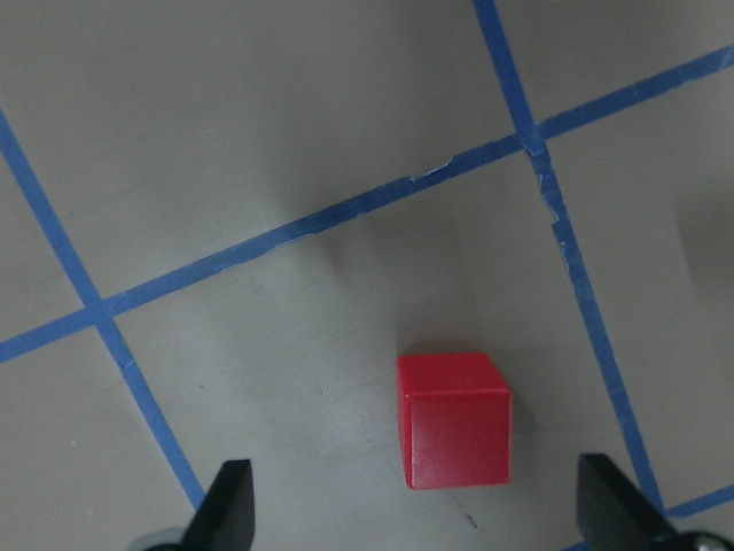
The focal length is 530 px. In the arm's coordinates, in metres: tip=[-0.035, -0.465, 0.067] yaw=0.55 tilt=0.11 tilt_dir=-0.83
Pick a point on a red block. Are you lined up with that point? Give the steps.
Red block: pixel (454, 396)
Going straight down, the gripper lands at: (396, 384)
Gap right in the image ≈ 0.022 m
Gap up in the image ≈ -0.002 m
Image right, in the arm's axes = (cos(yaw), sin(yaw)) = (cos(0.55), sin(0.55)) = (0.853, 0.523)
Image up, in the arm's axes = (-sin(yaw), cos(yaw)) = (-0.523, 0.853)
Move = gap right × image right + gap up × image up = 0.022 × (0.853, 0.523) + (-0.002) × (-0.523, 0.853) = (0.020, 0.010) m
Target = tip + move = (-0.035, -0.465) + (0.020, 0.010) = (-0.015, -0.455) m
Length of the move = √(0.020² + 0.010²) = 0.022 m
Lined up (within 0.02 m)? 0.022 ≥ 0.02, so no
